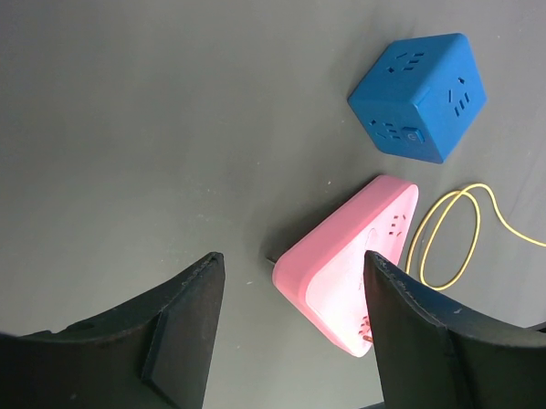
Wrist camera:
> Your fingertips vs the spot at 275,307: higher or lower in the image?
In the image, the fingertips appear higher than the spot at 275,307.
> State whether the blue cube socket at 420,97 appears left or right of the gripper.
Right.
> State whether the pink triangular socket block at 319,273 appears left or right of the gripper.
Right.
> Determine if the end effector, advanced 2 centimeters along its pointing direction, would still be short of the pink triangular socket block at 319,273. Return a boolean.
true
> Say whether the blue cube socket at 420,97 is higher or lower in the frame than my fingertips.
The blue cube socket at 420,97 is higher in the frame.
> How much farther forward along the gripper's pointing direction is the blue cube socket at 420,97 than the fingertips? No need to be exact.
The blue cube socket at 420,97 is 11 centimeters ahead.
